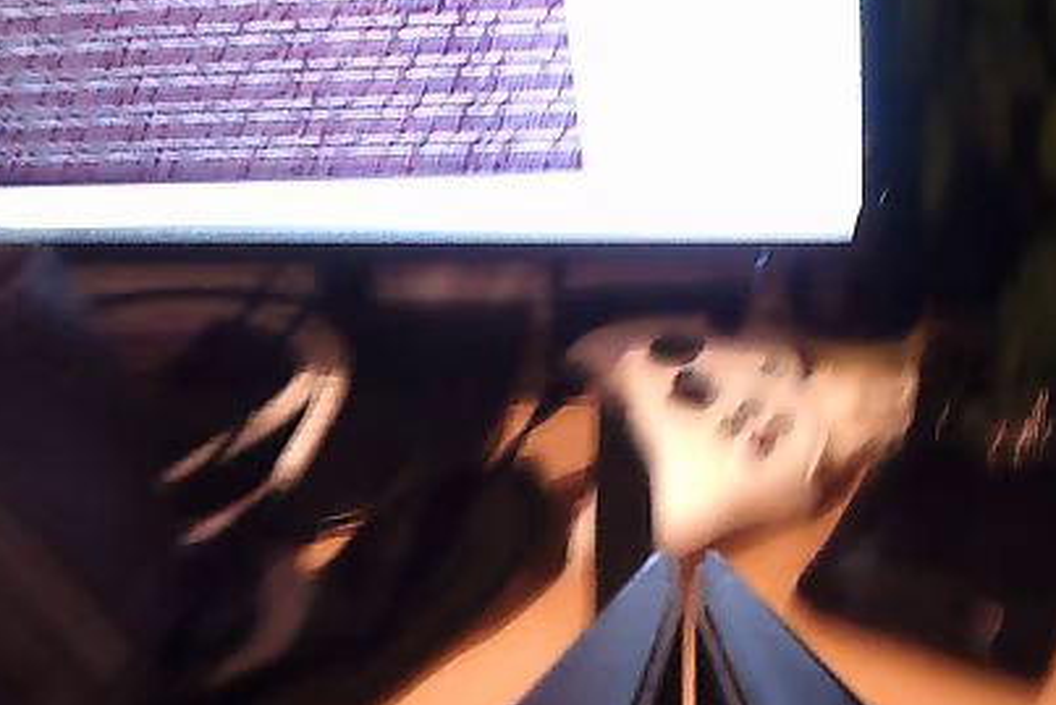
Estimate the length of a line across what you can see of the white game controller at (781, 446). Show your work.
Actual size ≈ 7.4 cm
Endpoints: (747, 342), (804, 514)
Size in the image = √((804 - 747)² + (514 - 342)²) = 181 px
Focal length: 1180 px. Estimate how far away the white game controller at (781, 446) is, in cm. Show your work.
Depth = focal length · actual size / size in the image = 1180 · 7.4 / 181 = 48.2 cm
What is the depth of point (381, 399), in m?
0.540
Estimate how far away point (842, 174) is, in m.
0.437
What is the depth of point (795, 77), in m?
0.420
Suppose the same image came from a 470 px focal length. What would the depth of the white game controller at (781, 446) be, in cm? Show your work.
Depth = focal length · actual size / size in the image = 470 · 7.4 / 181 = 19.2 cm
